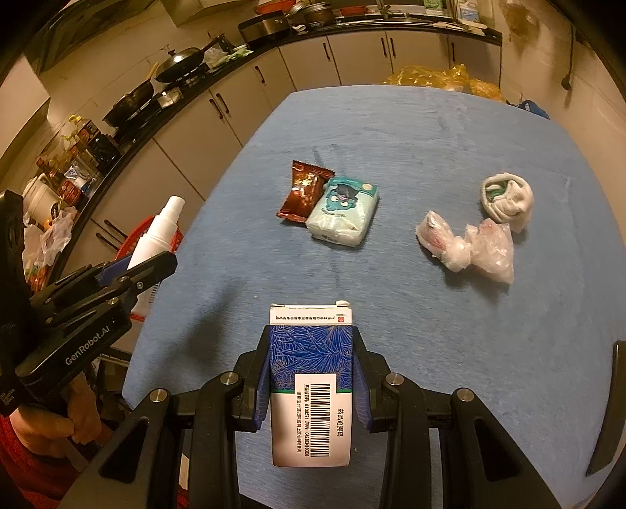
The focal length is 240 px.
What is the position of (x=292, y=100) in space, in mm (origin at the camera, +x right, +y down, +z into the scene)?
(-36, -388, 447)

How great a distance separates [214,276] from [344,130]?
0.951ft

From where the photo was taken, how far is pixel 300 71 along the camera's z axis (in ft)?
4.066

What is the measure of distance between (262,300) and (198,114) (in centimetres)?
104.4

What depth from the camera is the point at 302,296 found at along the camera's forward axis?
223 mm

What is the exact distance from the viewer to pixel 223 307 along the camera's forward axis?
241 millimetres

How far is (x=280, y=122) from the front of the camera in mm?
401

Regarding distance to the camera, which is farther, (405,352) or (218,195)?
(218,195)

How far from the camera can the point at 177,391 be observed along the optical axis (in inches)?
8.18

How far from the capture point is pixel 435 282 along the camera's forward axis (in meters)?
0.193

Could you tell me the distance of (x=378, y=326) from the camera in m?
0.191

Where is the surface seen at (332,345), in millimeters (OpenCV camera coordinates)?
(10, 31, 96)

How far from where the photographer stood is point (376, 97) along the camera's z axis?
0.369 metres

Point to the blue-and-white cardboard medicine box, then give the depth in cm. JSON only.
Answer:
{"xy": [311, 376], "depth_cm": 9.2}

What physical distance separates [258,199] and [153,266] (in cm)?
18.8

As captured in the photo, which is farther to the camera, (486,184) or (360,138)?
(360,138)

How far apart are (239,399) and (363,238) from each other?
0.196 m

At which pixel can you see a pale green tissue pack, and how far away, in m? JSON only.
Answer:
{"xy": [344, 212], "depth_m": 0.227}

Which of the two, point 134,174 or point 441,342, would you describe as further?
point 134,174
